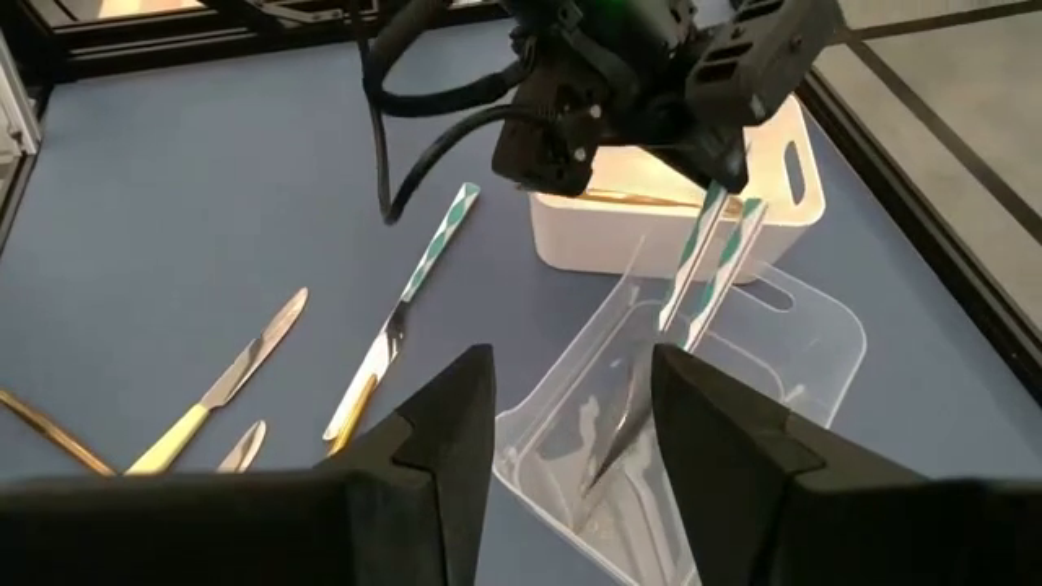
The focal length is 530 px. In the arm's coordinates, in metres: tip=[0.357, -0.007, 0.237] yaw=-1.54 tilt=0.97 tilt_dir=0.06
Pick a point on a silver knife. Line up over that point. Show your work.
Silver knife: pixel (246, 367)
Spot straight below the gripper: (549, 560)
Gap right in the image ≈ -0.208 m
Gap up in the image ≈ 0.120 m
Image right, in the arm's axes = (cos(yaw), sin(yaw)) = (cos(-1.54), sin(-1.54)) = (0.031, -1.000)
Image up, in the arm's axes = (-sin(yaw), cos(yaw)) = (1.000, 0.031)
Move = gap right × image right + gap up × image up = -0.208 × (0.031, -1.000) + 0.120 × (1.000, 0.031) = (0.114, 0.212) m
Target = tip + move = (0.357, -0.007) + (0.114, 0.212) = (0.471, 0.205) m
Distance to move = √(0.114² + 0.212²) = 0.241 m
Lined up before the move (within 0.02 m)? 0.241 ≥ 0.02, so no
